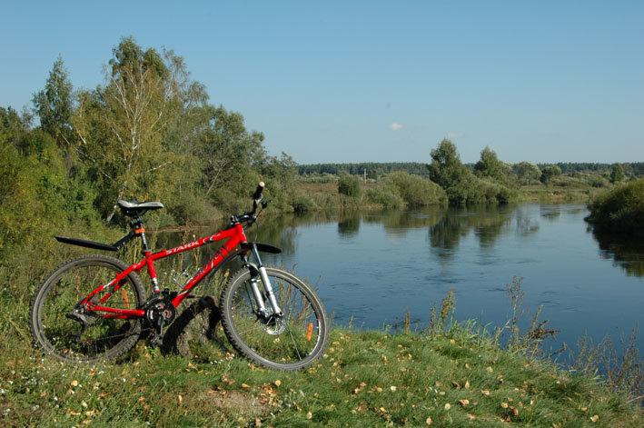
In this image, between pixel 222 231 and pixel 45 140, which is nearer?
pixel 222 231

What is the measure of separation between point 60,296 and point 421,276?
16218 millimetres

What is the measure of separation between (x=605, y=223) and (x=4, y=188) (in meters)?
34.0

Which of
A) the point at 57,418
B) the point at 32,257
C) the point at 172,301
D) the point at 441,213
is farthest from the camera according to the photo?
the point at 441,213

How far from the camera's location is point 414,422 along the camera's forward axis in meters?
3.40

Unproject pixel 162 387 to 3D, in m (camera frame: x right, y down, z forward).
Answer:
(-0.98, 1.07, 3.29)

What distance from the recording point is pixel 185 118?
36.9m

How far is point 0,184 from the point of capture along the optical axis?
16219 mm

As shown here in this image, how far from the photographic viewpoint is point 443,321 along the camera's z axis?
22.4 ft

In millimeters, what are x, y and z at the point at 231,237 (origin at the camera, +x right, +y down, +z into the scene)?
(-685, 178, 4031)

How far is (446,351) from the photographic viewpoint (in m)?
5.19

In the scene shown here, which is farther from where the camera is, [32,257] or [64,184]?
[64,184]

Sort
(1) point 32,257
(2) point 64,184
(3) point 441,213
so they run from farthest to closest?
(3) point 441,213 → (2) point 64,184 → (1) point 32,257

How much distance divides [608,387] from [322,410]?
3.38 metres

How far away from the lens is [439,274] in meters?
19.7

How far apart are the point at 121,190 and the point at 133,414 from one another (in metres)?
24.0

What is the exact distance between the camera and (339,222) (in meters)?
42.2

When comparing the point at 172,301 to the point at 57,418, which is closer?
the point at 57,418

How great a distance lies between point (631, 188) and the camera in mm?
34125

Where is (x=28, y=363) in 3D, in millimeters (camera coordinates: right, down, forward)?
(-1851, 940, 3375)

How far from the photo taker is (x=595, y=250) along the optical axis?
83.6 ft

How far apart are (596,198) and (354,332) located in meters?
38.7

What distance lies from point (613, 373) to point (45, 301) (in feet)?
20.4
